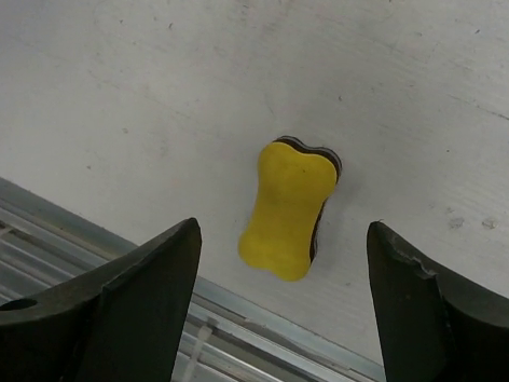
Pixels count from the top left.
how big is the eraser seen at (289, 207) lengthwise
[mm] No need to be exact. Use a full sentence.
From one end to the other, the eraser seen at (289, 207) is roughly 70 mm.
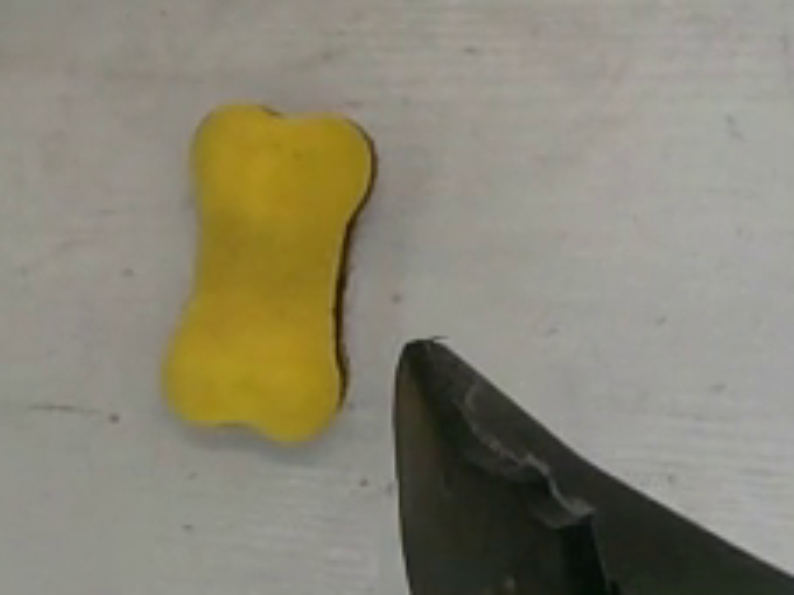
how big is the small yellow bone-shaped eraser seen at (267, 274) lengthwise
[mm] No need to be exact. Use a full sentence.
From one end to the other, the small yellow bone-shaped eraser seen at (267, 274) is roughly 70 mm.
